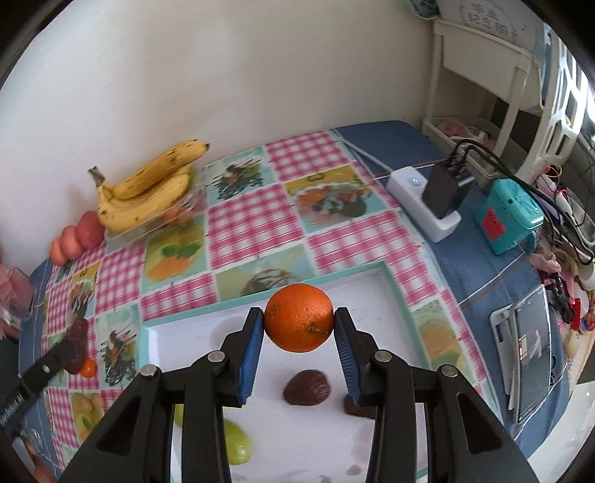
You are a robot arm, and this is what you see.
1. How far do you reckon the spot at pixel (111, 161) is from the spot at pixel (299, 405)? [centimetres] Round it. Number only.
50
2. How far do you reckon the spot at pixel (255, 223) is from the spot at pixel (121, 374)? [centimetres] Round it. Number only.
29
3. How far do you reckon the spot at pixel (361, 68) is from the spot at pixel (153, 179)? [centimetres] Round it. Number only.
42
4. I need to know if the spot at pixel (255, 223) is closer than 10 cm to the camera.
No.
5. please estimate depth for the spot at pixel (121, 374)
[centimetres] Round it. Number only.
21
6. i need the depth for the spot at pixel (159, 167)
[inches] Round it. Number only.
11
